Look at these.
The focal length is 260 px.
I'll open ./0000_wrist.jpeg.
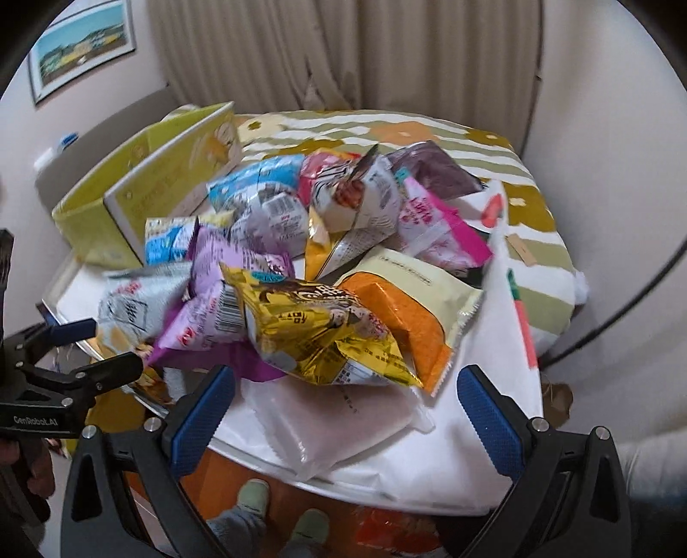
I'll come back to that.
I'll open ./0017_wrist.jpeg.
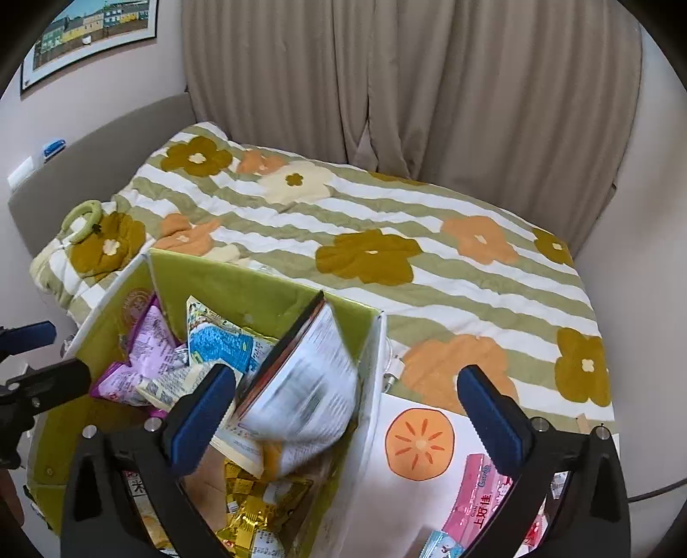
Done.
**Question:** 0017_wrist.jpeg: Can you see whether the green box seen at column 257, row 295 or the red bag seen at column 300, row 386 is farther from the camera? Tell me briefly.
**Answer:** the green box

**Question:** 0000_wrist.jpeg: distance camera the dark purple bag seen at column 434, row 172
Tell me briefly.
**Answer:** Estimated at 25.6 cm.

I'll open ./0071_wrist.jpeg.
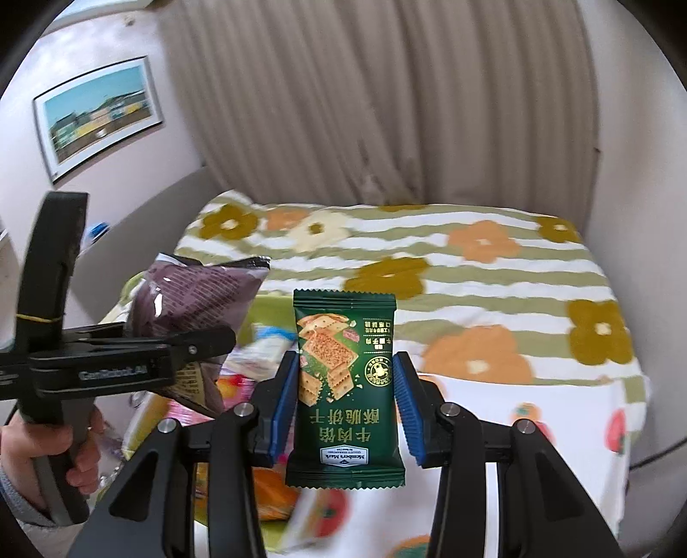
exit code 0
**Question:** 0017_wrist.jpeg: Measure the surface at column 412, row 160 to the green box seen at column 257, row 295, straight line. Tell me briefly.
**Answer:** Best guess: 107.5 cm.

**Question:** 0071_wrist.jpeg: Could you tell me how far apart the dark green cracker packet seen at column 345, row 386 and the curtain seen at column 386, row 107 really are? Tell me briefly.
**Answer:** 121.9 cm or so.

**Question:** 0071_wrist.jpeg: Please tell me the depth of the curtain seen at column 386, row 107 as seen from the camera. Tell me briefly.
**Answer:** 95.0 cm from the camera.

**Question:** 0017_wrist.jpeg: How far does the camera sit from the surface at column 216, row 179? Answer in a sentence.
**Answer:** The depth is 84.1 cm.

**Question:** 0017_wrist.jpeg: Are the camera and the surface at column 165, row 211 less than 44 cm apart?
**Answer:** nope

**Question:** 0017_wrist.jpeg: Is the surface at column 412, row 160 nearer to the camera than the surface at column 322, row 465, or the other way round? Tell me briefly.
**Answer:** Closer: the surface at column 322, row 465

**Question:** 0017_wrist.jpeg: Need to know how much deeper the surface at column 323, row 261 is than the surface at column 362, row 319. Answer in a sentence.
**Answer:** It's 44.8 cm farther away.

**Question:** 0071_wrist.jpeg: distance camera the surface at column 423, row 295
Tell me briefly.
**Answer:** Maybe 74.0 cm.

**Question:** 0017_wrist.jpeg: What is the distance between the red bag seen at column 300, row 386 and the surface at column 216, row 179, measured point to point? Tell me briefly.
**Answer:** Best guess: 96.2 cm.

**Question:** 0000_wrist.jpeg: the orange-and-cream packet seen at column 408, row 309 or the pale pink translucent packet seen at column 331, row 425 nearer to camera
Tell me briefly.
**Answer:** the pale pink translucent packet

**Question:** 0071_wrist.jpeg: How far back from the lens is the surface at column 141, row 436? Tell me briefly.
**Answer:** Approximately 22.7 cm.

